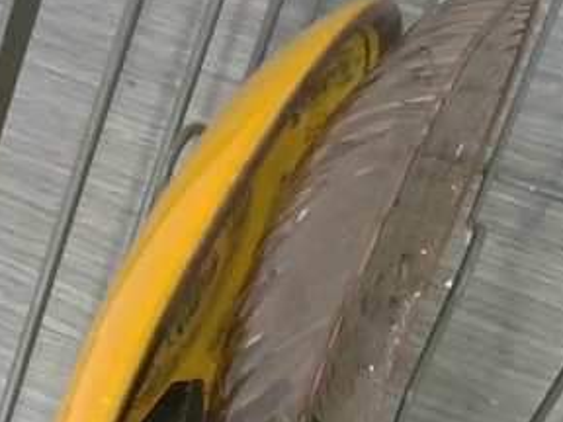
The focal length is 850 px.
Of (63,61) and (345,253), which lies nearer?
(345,253)

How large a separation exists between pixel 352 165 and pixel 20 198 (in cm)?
17.6

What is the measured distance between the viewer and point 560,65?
0.25m

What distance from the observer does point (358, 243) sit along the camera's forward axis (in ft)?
0.42

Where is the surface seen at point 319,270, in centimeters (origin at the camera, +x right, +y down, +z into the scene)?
(0.6, 0.9, 12.5)

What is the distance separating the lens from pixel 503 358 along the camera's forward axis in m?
0.25

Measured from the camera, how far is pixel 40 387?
0.910 feet

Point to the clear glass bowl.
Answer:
[378, 202]

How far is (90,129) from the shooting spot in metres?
0.27

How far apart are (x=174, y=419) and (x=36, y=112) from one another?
7.40 inches

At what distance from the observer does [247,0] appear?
0.27m

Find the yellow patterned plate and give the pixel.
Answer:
(202, 262)

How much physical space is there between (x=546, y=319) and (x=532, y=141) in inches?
2.02

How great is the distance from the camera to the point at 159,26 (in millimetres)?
271

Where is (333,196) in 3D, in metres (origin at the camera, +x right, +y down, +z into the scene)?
(0.008, -0.002, 0.132)

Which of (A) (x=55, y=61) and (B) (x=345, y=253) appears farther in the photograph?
(A) (x=55, y=61)

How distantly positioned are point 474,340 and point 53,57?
0.16m

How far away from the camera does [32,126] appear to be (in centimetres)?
28.0
